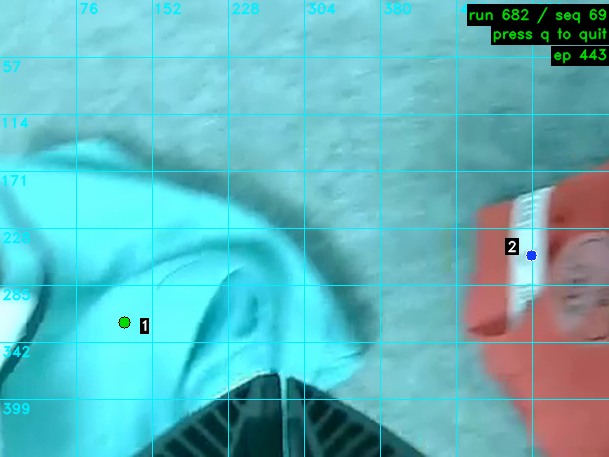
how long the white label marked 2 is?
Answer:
~4.3 centimetres.
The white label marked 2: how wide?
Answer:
~1.3 centimetres.
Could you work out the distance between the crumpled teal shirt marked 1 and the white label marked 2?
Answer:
~14.0 centimetres.
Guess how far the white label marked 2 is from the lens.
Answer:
~23.9 centimetres.
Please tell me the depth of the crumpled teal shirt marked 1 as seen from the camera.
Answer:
~23.9 centimetres.
